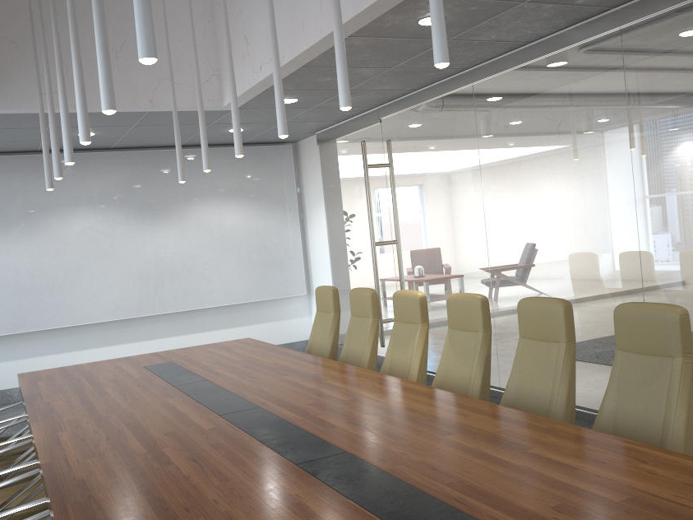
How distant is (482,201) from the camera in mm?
7742

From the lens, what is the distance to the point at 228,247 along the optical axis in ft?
37.5

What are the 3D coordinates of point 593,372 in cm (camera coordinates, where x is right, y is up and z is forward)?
(221, -100, 656)

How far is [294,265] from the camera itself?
39.1ft

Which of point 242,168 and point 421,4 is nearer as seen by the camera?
point 421,4

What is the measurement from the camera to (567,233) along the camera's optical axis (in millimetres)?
6659

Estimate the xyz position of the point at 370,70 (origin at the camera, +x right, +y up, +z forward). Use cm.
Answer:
(24, 189, 725)

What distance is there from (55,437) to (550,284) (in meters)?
4.59

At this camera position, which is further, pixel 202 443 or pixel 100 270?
pixel 100 270

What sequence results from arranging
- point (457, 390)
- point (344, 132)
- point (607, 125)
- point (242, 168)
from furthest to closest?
point (242, 168)
point (344, 132)
point (607, 125)
point (457, 390)

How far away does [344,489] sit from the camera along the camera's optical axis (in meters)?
2.92

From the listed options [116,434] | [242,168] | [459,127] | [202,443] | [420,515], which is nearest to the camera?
[420,515]

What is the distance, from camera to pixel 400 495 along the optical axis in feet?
9.16

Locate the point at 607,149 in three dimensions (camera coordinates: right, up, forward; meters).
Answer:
(2.19, 0.93, 6.14)

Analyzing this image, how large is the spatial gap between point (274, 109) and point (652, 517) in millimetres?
7212

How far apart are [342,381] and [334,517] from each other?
2.42 metres

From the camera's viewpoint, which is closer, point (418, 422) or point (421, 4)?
point (418, 422)

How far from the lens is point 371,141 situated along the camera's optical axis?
384 inches

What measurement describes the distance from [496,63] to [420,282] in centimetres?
290

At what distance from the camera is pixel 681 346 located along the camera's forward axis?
358cm

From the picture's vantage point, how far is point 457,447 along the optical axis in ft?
10.9

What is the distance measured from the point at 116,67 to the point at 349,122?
3481 millimetres

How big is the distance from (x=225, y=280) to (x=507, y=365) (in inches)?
207
